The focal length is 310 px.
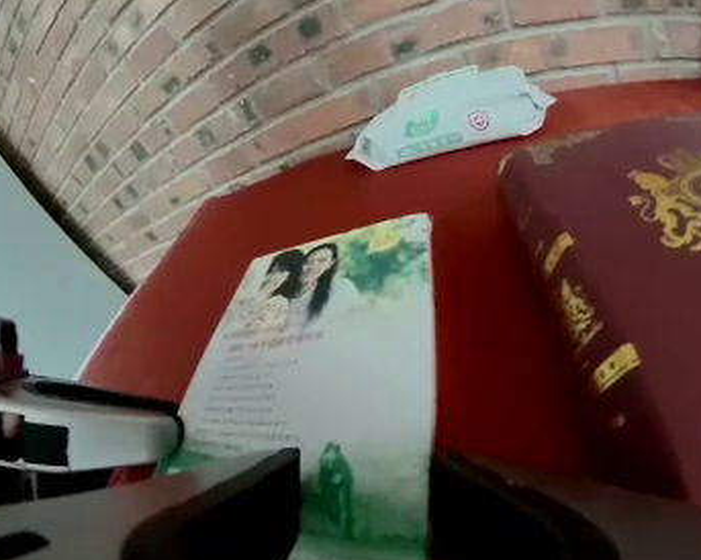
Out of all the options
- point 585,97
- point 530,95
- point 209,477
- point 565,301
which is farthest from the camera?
point 585,97

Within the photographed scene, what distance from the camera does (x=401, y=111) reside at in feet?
0.948

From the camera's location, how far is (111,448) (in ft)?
0.370

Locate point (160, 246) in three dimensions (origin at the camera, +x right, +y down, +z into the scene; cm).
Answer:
(-49.9, -9.4, 74.8)

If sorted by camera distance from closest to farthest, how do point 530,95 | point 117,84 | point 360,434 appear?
1. point 360,434
2. point 530,95
3. point 117,84

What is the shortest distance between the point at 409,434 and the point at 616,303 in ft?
0.273

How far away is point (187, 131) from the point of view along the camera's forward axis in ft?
1.634

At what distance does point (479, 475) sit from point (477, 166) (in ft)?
0.807

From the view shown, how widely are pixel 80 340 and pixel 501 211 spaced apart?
1.024m

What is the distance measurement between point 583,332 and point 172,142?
2.156 ft

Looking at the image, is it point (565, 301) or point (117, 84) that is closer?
point (565, 301)

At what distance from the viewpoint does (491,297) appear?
0.479 ft

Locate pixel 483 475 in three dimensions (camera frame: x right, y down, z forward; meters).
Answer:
(0.034, 0.050, 0.066)

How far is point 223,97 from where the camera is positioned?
1.444 ft

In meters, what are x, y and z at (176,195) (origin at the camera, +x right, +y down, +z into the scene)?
(-0.370, -0.184, 0.611)

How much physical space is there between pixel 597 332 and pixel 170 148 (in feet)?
2.201

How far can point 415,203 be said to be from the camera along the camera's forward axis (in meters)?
0.244

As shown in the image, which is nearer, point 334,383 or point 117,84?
point 334,383

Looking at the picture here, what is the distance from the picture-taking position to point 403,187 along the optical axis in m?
0.275

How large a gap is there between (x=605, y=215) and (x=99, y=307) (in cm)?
108.3

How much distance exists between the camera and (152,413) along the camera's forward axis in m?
0.141

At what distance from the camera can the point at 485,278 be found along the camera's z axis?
157mm

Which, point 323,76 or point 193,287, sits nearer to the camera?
point 193,287
